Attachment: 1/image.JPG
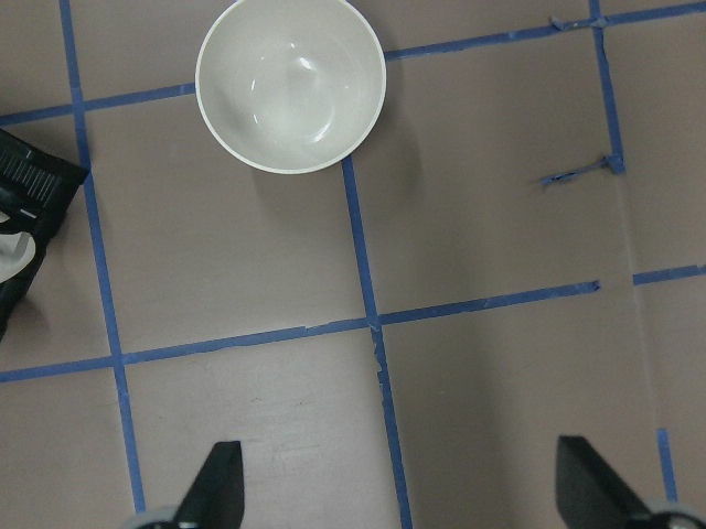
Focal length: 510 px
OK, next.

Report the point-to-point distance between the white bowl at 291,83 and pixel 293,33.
4.1 centimetres
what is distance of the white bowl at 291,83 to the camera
45.9 centimetres
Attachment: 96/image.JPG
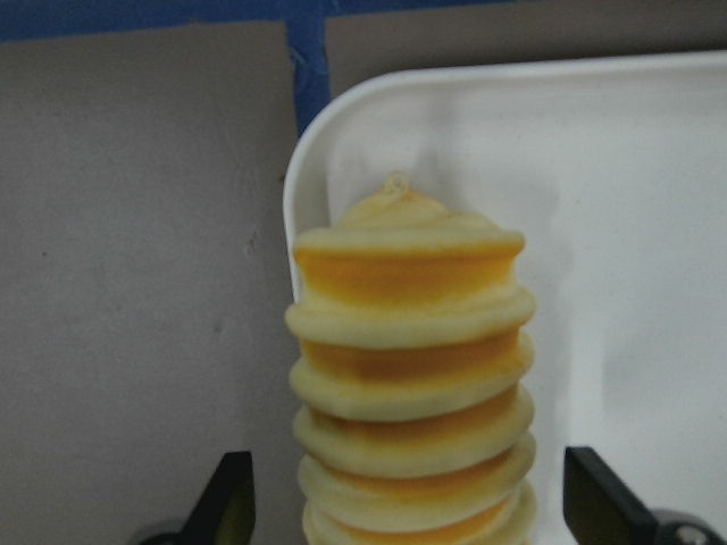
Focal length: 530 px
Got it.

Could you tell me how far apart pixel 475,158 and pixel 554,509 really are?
12.7 centimetres
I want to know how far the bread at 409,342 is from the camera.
11.6 centimetres
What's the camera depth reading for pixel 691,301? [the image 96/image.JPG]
15.8 centimetres
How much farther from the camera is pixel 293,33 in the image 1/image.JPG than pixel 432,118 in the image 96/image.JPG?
30.9 centimetres
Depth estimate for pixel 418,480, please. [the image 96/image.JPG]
12.8 centimetres
